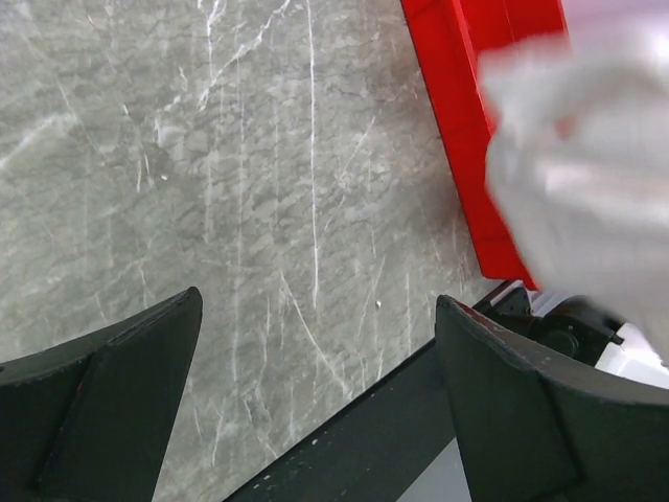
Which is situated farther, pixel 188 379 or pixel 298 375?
pixel 298 375

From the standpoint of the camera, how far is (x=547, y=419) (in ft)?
0.234

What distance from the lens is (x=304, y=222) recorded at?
391 millimetres

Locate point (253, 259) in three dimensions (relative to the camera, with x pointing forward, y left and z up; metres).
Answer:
(0.356, 0.069, -0.005)

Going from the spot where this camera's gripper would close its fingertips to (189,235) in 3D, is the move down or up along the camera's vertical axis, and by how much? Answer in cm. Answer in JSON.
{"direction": "up", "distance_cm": 3.2}

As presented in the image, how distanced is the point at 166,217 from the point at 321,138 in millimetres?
175

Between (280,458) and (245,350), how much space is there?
0.103 m

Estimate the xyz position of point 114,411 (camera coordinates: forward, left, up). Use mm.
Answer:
(92, 50, -36)

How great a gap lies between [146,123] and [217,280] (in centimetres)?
13.3

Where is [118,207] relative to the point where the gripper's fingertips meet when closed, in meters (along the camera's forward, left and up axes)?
(0.146, 0.150, 0.051)

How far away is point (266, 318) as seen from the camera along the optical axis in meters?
0.359

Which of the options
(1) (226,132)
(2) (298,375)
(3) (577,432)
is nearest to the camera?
(3) (577,432)

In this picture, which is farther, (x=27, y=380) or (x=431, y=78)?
(x=431, y=78)

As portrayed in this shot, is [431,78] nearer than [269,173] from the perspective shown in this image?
No

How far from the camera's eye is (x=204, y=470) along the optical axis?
1.038 feet

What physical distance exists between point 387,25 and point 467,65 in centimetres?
11.0

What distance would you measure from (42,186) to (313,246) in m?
0.218

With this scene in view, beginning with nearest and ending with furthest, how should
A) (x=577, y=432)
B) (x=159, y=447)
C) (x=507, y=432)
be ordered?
(x=577, y=432), (x=507, y=432), (x=159, y=447)

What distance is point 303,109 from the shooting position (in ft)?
1.314

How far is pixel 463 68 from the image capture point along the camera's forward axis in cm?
46.3

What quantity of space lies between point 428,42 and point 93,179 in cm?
40.5

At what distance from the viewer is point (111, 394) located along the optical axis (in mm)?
91

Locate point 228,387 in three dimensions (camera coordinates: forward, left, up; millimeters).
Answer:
(334, 86, -109)

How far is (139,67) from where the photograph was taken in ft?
1.021

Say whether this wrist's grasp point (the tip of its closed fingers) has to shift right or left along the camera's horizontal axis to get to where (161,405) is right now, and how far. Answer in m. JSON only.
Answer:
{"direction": "left", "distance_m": 0.043}

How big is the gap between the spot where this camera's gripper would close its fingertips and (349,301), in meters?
0.269

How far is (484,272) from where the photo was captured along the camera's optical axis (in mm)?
552
